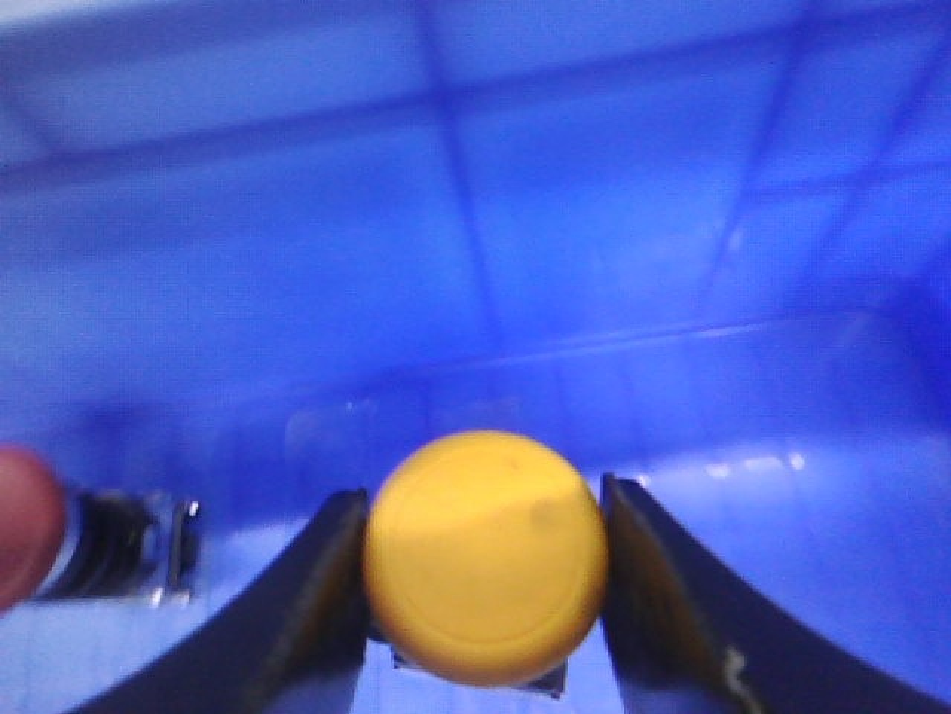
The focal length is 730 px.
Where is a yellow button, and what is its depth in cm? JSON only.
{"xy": [486, 546], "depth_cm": 9.4}
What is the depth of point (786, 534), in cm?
20.9
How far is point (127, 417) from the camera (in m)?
0.240
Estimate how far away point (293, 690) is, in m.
0.065
